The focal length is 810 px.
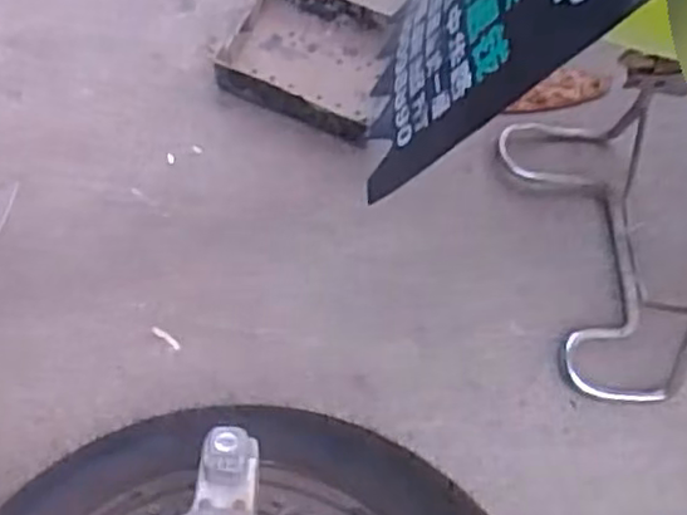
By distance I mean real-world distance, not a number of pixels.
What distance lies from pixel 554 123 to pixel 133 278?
0.408 metres

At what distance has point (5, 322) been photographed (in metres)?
0.640

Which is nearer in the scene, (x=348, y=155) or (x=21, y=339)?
(x=21, y=339)

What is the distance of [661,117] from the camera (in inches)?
30.85

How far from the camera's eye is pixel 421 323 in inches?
26.96

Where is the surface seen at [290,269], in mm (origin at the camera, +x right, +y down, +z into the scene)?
(-47, 10, 696)

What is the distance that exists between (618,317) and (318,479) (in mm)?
298

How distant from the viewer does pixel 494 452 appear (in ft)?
2.110

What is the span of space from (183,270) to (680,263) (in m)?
0.410

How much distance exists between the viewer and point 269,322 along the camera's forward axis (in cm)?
67.1

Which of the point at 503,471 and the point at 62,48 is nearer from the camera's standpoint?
the point at 503,471

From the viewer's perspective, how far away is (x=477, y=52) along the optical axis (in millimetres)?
387

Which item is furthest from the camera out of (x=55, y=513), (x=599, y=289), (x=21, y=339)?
(x=599, y=289)

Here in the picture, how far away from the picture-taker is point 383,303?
0.692 m

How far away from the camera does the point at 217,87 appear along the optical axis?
755 millimetres

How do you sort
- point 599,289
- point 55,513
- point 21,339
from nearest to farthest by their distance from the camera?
point 55,513
point 21,339
point 599,289

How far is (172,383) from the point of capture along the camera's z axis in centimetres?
63.7

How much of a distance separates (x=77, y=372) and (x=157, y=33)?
1.145 feet

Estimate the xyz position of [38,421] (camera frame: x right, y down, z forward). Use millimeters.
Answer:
(-238, 128, 612)

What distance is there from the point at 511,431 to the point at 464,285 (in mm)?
125

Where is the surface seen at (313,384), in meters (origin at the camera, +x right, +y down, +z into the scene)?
(-0.026, 0.101, 0.653)

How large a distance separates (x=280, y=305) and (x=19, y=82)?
0.338m

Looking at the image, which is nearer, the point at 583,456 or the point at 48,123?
the point at 583,456
